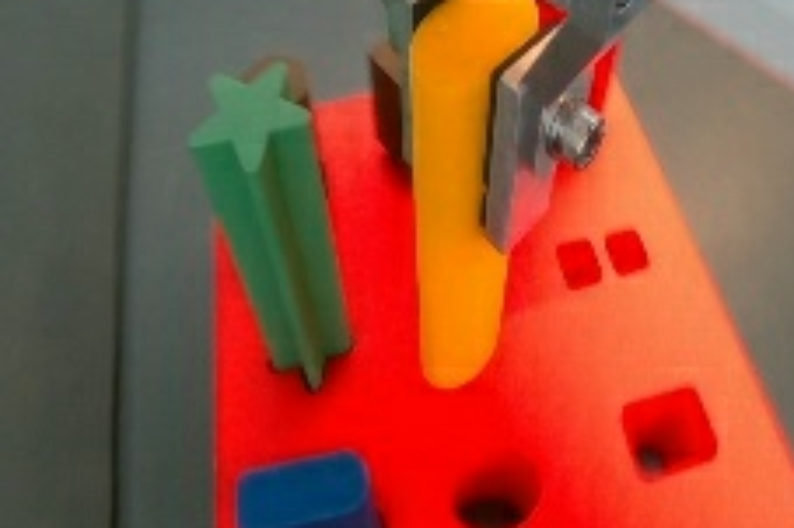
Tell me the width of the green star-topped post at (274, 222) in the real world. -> 33 mm
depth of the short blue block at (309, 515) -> 161 mm
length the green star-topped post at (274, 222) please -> 101 mm
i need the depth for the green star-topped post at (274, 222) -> 168 mm
